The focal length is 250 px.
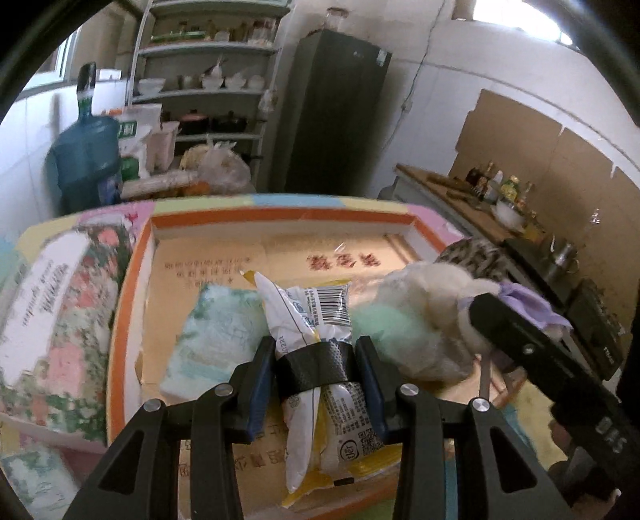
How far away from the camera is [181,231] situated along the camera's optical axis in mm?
195

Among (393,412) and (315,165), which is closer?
(393,412)

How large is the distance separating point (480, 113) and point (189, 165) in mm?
1561

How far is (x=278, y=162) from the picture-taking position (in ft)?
5.894

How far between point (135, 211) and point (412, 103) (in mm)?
1883

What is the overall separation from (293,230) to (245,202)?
0.094m

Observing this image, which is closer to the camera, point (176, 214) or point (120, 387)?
point (120, 387)

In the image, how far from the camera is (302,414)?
89mm

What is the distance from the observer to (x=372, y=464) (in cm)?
8.3

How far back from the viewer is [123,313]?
0.110 meters

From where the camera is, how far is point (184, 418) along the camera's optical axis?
64mm

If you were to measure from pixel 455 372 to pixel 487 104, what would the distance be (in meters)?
1.572

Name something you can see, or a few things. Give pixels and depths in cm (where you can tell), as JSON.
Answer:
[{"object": "orange-rimmed cardboard tray", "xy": [132, 276], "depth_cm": 13.1}, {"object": "pale green tissue pack", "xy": [216, 336], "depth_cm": 11.3}, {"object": "floral tissue box", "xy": [48, 312]}]

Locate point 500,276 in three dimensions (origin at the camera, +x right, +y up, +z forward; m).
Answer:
(0.141, 0.003, 0.151)

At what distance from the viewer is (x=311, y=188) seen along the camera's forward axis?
1.835 meters

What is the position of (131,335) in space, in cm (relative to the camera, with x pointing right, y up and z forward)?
(-11.3, -3.4, 11.4)

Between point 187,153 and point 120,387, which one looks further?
point 187,153

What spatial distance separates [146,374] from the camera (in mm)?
114
